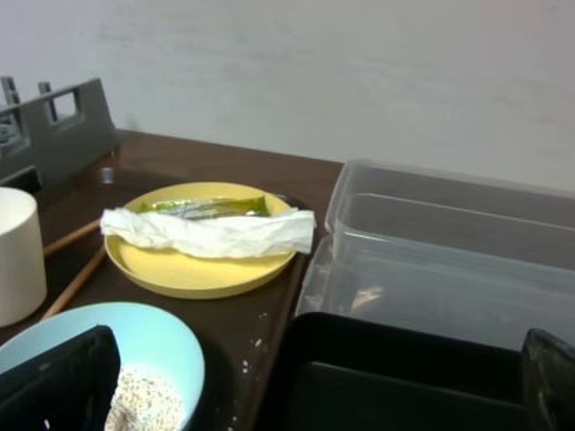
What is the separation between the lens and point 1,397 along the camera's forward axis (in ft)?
0.221

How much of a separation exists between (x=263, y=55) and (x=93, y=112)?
237mm

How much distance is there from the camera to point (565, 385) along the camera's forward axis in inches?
2.92

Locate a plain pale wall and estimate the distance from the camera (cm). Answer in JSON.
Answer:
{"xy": [419, 67], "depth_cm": 51.9}

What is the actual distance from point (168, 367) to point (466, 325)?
0.236 metres

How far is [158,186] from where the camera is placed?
1.655 feet

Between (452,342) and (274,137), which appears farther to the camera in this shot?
(274,137)

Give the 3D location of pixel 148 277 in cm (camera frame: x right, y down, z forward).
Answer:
(-11.9, 5.4, 35.9)

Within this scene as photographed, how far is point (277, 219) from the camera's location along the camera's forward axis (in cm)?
38.9

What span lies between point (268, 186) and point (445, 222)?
0.235 meters

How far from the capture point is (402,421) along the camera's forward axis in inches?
10.10

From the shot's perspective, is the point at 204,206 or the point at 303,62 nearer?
the point at 204,206

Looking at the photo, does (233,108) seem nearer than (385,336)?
No

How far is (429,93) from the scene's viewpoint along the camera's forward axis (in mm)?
532

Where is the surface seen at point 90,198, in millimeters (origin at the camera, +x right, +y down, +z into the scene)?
(-220, -19, 471)

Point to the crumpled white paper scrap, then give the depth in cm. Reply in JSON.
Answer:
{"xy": [211, 232], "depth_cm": 38.4}

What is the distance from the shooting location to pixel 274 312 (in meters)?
0.333

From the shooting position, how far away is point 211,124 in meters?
0.629

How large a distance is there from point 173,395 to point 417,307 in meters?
0.206
